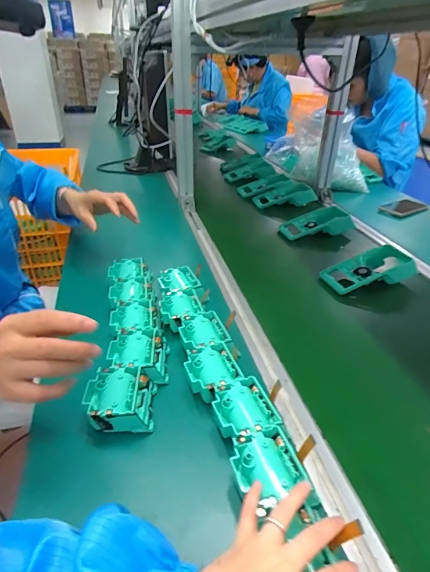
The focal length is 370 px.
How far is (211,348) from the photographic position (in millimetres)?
508

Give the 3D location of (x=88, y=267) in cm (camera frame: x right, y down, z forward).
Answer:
(-28.1, -4.2, 81.7)

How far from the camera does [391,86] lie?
1468mm

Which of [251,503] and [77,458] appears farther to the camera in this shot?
[77,458]

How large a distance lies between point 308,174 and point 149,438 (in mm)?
1028

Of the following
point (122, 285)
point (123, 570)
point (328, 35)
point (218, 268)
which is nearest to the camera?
point (123, 570)

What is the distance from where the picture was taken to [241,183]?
1258mm

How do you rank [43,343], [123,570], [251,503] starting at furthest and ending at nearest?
[43,343] > [251,503] > [123,570]

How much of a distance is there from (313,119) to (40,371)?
122.0 centimetres

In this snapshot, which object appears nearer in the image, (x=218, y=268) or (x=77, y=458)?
(x=77, y=458)

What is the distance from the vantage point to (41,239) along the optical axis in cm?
118.1

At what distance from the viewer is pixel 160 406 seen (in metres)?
0.470

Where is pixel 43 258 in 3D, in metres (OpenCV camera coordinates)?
(-0.567, -0.091, 1.215)

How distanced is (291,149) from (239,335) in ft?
3.851

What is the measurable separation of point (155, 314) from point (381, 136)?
1322mm

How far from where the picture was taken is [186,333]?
546mm

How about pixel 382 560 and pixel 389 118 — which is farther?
pixel 389 118

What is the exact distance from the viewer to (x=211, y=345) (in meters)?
0.510

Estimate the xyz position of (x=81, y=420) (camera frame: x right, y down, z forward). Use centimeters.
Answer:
(-15.9, 16.0, 43.6)

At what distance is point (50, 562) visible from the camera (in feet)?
0.833

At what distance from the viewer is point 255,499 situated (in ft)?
1.044

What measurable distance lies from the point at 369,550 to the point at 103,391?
12.78 inches

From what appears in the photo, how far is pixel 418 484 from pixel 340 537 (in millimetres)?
433
